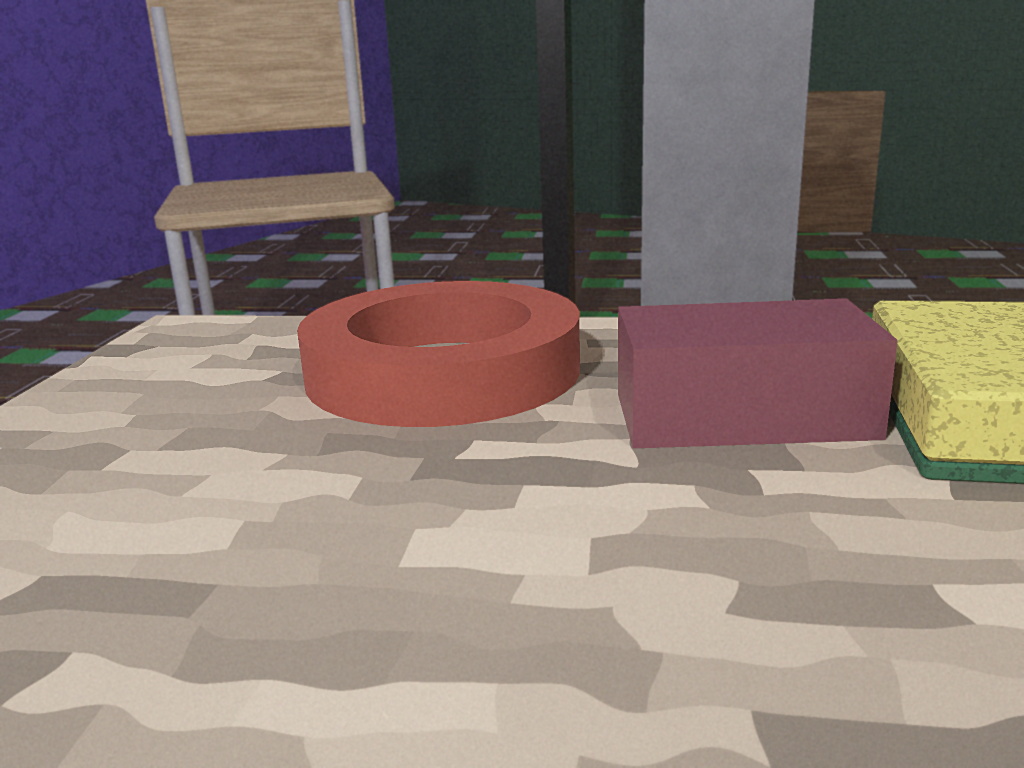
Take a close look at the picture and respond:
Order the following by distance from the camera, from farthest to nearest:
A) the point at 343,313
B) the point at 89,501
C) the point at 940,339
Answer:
1. the point at 343,313
2. the point at 940,339
3. the point at 89,501

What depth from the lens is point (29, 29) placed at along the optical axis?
2765 mm

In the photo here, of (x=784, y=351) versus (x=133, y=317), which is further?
(x=133, y=317)

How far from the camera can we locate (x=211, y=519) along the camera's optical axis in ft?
0.895

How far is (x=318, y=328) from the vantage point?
0.368 m

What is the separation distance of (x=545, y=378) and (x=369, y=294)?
0.365ft

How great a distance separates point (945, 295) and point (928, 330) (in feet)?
8.225

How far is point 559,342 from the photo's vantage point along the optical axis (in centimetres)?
34.6

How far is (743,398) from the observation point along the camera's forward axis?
0.300 metres

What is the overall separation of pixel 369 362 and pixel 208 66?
5.995ft

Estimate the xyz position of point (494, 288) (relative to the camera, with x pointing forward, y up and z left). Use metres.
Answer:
(0.414, 0.044, 0.008)

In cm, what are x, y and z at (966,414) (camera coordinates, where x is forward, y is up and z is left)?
(26.8, -0.9, -13.4)

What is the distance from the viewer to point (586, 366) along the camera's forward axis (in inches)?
15.09

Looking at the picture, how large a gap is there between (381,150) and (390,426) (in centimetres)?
411.3

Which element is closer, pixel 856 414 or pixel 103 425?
pixel 856 414

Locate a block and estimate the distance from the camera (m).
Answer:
(753, 373), 0.297 m

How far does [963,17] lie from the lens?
298.5 centimetres

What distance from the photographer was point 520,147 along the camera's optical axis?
399.5cm
